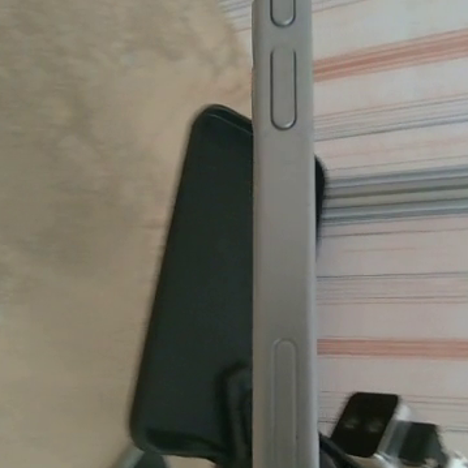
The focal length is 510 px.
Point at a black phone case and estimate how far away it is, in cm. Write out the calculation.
Position in the image: (197, 340)
Endpoints: (175, 453), (246, 119)
Size in the image = √((246 - 175)² + (453 - 119)²) = 341 px
Physical size ≈ 14.7 cm
Depth = focal length · physical size / size in the image = 510 · 14.7 / 341 = 22.0 cm
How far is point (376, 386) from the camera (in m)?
0.790
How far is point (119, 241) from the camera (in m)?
0.360
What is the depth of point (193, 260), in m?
0.210
